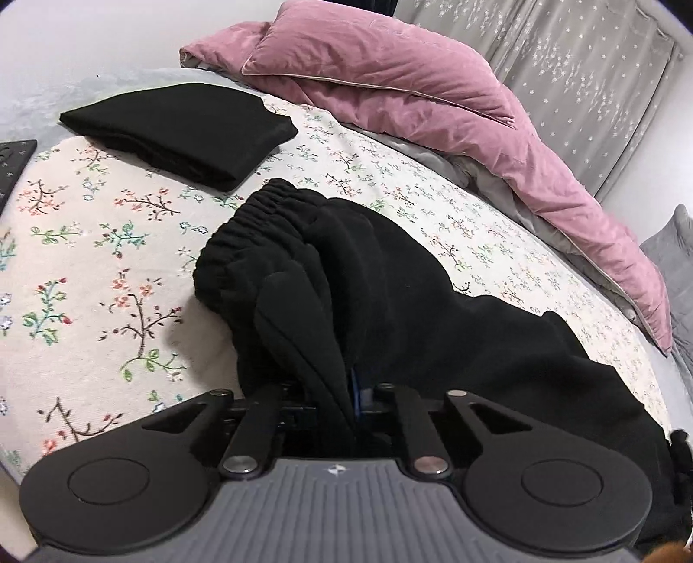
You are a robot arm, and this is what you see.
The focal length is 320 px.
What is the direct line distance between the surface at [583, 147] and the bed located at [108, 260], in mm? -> 2766
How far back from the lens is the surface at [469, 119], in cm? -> 61.6
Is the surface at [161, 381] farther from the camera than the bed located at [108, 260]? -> Nope
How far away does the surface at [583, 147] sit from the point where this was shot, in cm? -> 171.9
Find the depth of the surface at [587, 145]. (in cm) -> 169.4
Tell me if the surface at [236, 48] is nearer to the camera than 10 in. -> Nope
